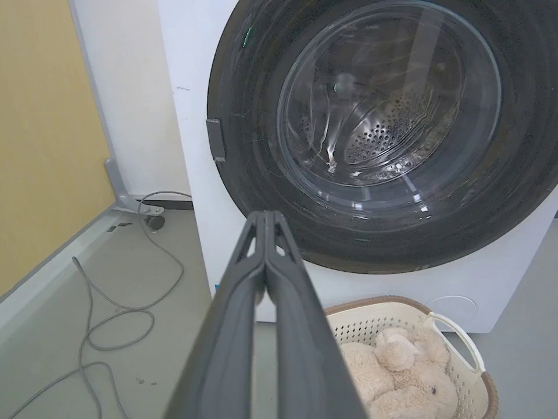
(1) Out of the surface at <485, 63> and the surface at <10, 134>, which one is the farther away?
Solution: surface at <10, 134>
(2) Is it the case that the surface at <106, 317> lies farther from the camera than the surface at <154, 49>? Yes or no?
Solution: No.
(3) In three-dimensional space, how far apart are the surface at <485, 63> and the surface at <353, 260>, in millimeters? Leave out the unit.
Solution: 341
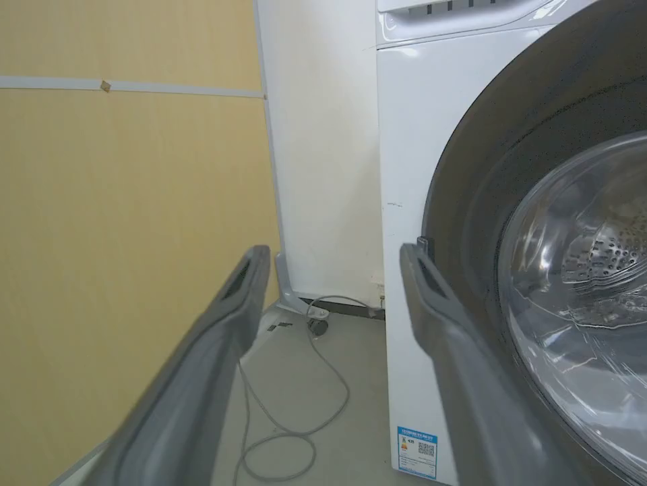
(4) Out of the surface at <549, 150> and the surface at <561, 356>, which one is the farther away?
Solution: surface at <561, 356>
(5) Is it the case that the surface at <104, 76> lies farther from the camera than the surface at <133, 270>? Yes or no?
Solution: No.
(6) In three-dimensional space, how far apart are the surface at <561, 356> and the surface at <438, 63>, in millimeters? Leave out the unit.
Solution: 413
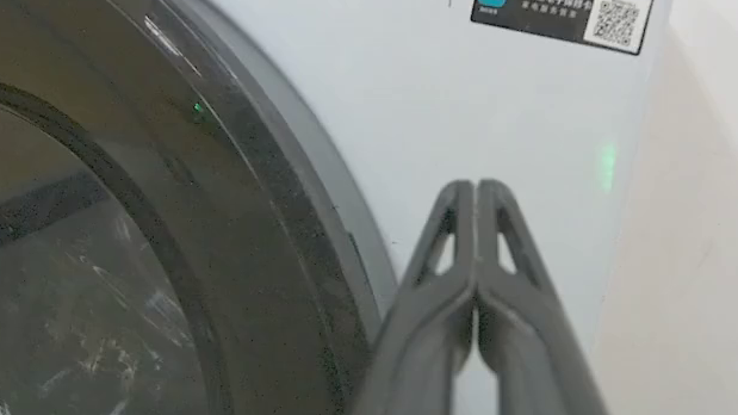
(7) Is it the case that the surface at <628, 254> lies farther from the camera than the surface at <607, 150>? Yes or no?
Solution: Yes.
(8) In three-dimensional space, how far apart are the surface at <628, 254> and the surface at <568, 224>, in millimeters? Leave out the unit.
Solution: 541
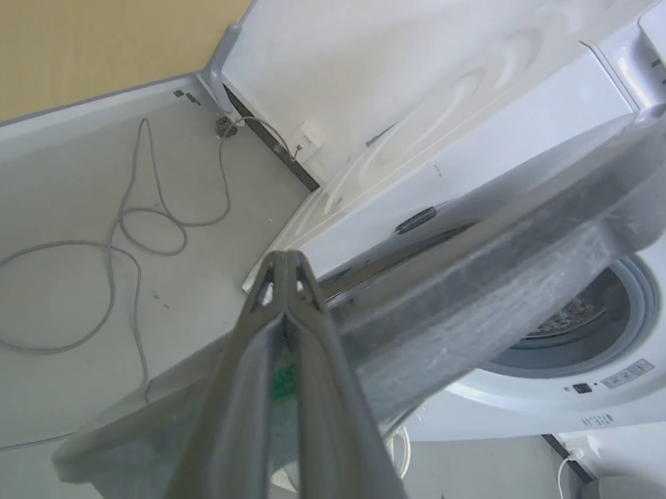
(9) Is it the case that the surface at <232, 109> lies farther from the camera than the surface at <452, 31>? Yes or no?
Solution: Yes.
(10) In three-dimensional space, how far apart are the surface at <9, 147> and the surface at <452, 31>, in millimeters? Leave out the unit.
Solution: 990
